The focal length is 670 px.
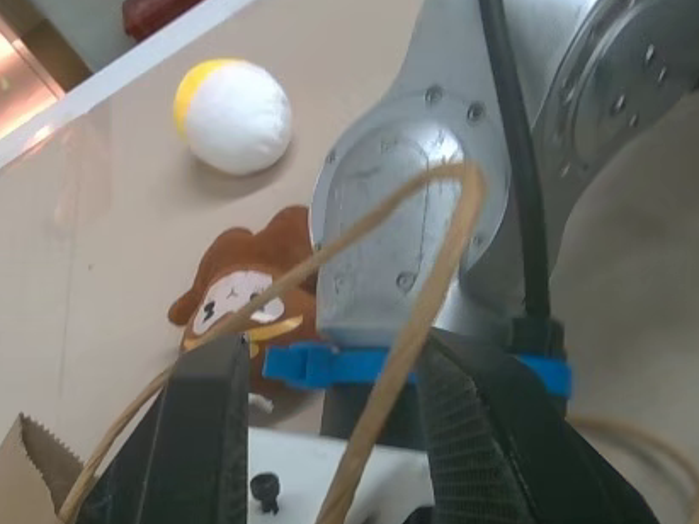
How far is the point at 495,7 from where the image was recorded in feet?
0.540

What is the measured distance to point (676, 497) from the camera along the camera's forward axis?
0.198 metres

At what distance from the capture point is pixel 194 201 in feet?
1.425

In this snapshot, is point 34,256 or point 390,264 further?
point 34,256

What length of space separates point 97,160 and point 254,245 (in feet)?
0.990

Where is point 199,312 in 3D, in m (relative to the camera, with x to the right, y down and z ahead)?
(-0.066, 0.022, 0.294)

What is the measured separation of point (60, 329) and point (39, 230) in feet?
0.497

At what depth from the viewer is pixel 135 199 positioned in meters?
0.477

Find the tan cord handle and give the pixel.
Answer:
(414, 336)

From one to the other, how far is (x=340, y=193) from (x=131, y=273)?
0.852 feet

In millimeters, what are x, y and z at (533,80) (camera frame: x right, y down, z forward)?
(42, -42, 166)

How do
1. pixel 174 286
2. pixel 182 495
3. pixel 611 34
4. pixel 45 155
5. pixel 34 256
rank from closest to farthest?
pixel 182 495 < pixel 611 34 < pixel 174 286 < pixel 34 256 < pixel 45 155

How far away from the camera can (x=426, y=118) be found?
18.0 centimetres

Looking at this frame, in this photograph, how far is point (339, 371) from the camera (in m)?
0.173

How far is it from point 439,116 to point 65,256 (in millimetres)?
373

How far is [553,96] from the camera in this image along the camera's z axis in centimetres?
16.6

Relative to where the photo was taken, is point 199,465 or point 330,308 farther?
point 330,308

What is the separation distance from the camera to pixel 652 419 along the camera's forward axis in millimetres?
217
